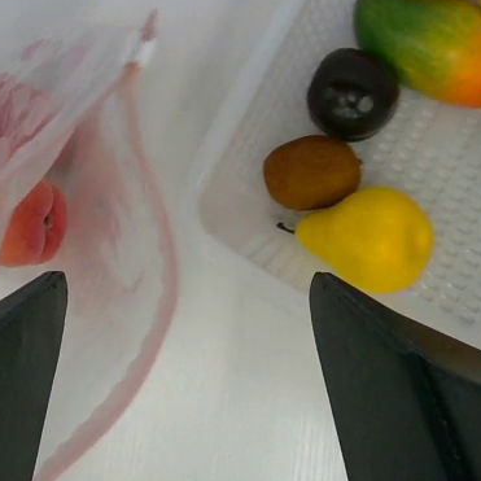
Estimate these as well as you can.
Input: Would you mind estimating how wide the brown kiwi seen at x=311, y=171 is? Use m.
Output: about 0.07 meters
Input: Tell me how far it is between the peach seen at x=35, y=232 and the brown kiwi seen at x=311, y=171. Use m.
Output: about 0.21 meters
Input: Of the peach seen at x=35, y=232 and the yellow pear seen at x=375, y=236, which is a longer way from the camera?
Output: the peach
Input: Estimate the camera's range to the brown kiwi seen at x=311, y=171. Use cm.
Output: about 35 centimeters
